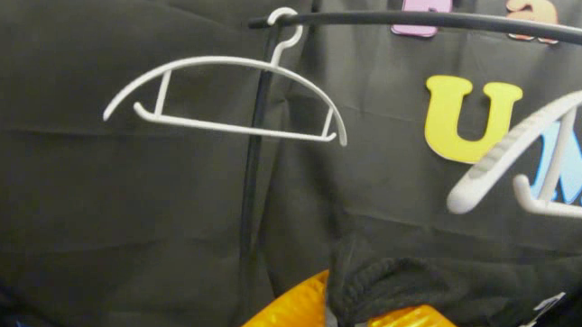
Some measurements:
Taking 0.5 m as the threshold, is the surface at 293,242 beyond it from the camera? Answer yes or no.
Yes.
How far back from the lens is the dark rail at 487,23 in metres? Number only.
0.191
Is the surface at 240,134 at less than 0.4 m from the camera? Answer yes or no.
No.
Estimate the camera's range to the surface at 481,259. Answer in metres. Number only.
0.721
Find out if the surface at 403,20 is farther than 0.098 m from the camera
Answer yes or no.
Yes.
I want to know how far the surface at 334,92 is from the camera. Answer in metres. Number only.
1.002
